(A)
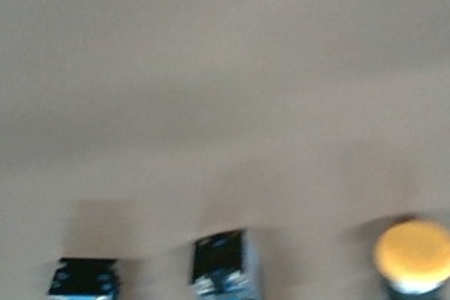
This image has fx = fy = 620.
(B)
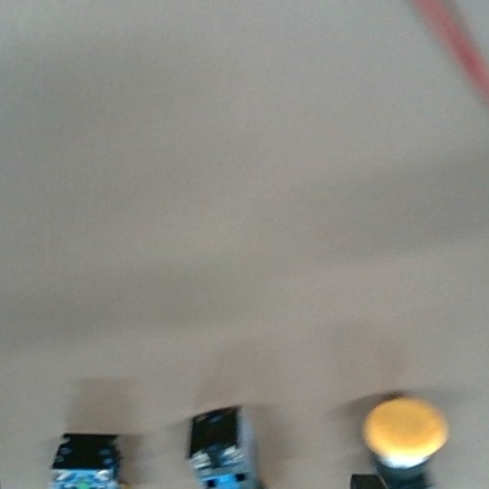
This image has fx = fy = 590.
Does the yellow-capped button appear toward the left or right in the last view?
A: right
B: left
A
